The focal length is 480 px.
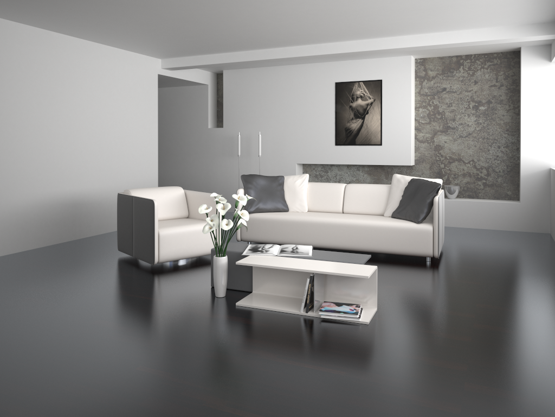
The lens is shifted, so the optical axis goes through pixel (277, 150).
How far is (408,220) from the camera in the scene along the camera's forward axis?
4.97m

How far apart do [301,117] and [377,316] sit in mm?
4898

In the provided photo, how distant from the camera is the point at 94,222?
619 centimetres

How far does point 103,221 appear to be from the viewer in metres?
6.33

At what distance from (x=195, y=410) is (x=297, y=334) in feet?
3.17

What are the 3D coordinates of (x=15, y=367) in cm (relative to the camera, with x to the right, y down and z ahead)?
(-137, 113, 250)

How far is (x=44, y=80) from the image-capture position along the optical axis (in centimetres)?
550

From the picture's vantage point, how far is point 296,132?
7875mm

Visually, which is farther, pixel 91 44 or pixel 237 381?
pixel 91 44

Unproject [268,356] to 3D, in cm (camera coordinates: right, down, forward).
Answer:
(-5, 113, 263)

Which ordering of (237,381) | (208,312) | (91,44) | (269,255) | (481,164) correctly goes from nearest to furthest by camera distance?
(237,381) < (208,312) < (269,255) < (91,44) < (481,164)

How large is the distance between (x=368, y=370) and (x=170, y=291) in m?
1.89

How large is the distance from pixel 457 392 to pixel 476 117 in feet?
17.7

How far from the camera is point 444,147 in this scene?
7162mm

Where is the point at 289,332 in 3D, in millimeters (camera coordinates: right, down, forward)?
(73, 1126, 2975)

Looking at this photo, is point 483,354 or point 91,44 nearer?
point 483,354

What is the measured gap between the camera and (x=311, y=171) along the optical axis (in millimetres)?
8066

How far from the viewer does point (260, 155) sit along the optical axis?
308 inches

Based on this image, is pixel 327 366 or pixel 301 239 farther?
pixel 301 239

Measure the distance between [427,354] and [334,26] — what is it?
3709mm

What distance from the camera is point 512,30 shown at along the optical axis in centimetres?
532

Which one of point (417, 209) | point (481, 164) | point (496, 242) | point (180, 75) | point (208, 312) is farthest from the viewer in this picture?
point (180, 75)

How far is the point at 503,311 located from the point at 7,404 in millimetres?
3032
